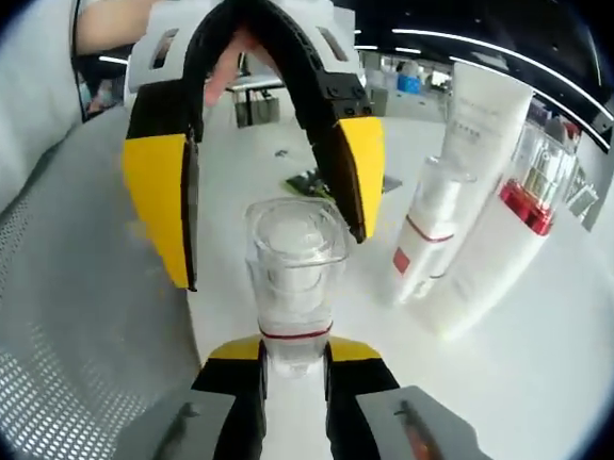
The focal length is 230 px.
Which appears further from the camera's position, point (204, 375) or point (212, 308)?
point (212, 308)

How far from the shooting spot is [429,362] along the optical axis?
0.436ft

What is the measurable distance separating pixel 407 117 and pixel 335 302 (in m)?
2.956

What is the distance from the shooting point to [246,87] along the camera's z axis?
517 millimetres

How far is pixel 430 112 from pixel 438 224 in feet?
9.057

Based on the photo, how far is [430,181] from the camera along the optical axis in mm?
112

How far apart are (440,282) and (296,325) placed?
0.138 m

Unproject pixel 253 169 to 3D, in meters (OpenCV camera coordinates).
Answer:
(-0.088, -0.100, 0.357)

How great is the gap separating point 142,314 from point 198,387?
150 mm

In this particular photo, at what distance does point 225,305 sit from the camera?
0.170 m

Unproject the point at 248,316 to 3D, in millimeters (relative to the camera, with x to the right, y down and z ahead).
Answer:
(-45, 68, 164)

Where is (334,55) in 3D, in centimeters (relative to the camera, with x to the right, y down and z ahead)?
(1.3, -7.5, 7.6)

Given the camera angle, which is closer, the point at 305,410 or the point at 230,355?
the point at 230,355

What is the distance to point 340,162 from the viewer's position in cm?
8.2

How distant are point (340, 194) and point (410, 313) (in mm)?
138

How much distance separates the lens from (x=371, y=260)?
0.214 meters

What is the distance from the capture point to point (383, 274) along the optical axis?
0.201 metres

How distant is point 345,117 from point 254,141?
44.9 cm

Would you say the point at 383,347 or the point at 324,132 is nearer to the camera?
the point at 324,132

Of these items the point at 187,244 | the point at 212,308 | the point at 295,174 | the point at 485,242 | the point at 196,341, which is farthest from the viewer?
the point at 295,174

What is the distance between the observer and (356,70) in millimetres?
80

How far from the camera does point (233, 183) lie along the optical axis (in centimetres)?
32.1

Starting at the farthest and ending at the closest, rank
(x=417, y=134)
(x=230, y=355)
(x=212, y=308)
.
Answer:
(x=417, y=134) > (x=212, y=308) > (x=230, y=355)
